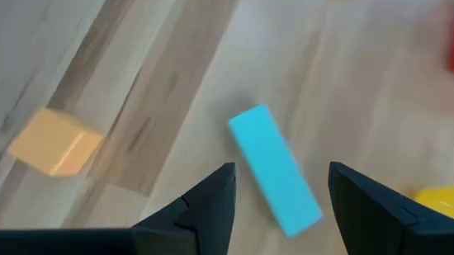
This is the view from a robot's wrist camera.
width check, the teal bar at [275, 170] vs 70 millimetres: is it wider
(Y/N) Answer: N
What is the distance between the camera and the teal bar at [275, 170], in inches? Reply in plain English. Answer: Measured from the camera, the teal bar at [275, 170] is 7.2 inches away.
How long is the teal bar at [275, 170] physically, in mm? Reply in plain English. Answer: The overall length of the teal bar at [275, 170] works out to 91 millimetres.
